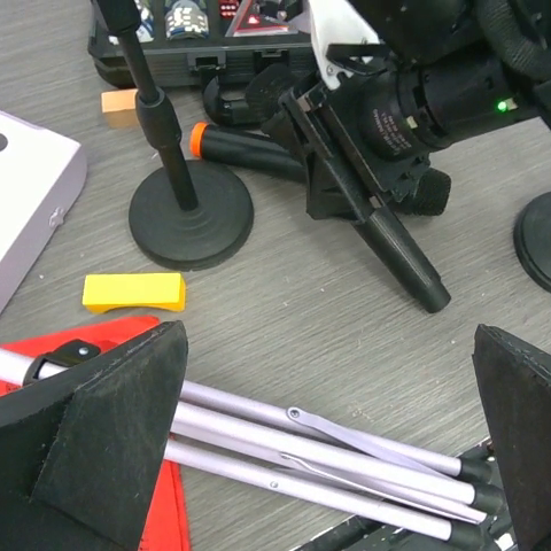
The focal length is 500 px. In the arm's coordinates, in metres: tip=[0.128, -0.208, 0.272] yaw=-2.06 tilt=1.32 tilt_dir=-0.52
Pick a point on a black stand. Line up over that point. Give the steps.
Black stand: pixel (189, 211)
Going straight down, the gripper lands at: (301, 433)
Offset right in the image ≈ -0.102 m
Offset up in the image ≈ 0.191 m
Image right, in the arm's axes = (cos(yaw), sin(yaw)) = (cos(-2.06), sin(-2.06)) = (-0.470, -0.883)
Image up, in the arm's axes = (-sin(yaw), cos(yaw)) = (0.883, -0.470)
Move = offset right × image right + offset up × image up = -0.102 × (-0.470, -0.883) + 0.191 × (0.883, -0.470) = (0.217, 0.000) m
New position = tip + move = (0.128, -0.208) + (0.217, 0.000) = (0.345, -0.208) m
Distance to move = √(0.217² + 0.000²) = 0.217 m
Lined up before moving (within 0.02 m)? 0.217 ≥ 0.02, so no
